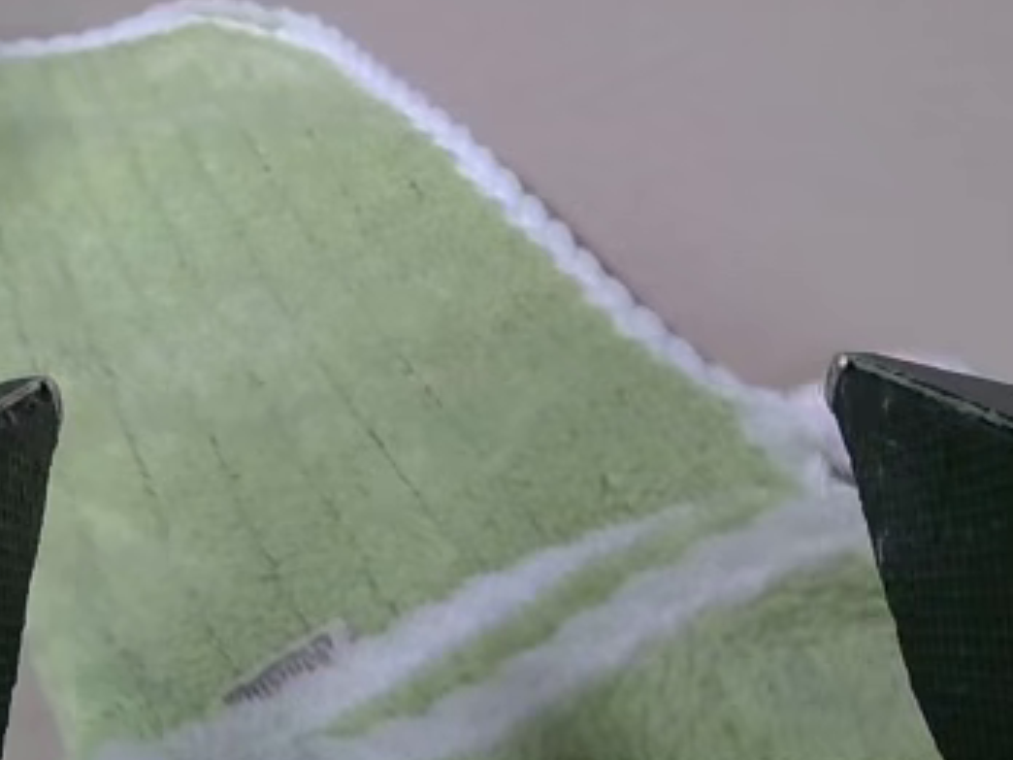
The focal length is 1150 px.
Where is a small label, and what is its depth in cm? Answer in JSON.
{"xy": [307, 656], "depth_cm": 15.8}
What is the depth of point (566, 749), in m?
0.138
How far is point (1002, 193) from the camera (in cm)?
21.0
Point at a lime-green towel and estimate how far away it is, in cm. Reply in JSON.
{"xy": [467, 650], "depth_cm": 15.2}
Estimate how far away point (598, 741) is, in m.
0.137
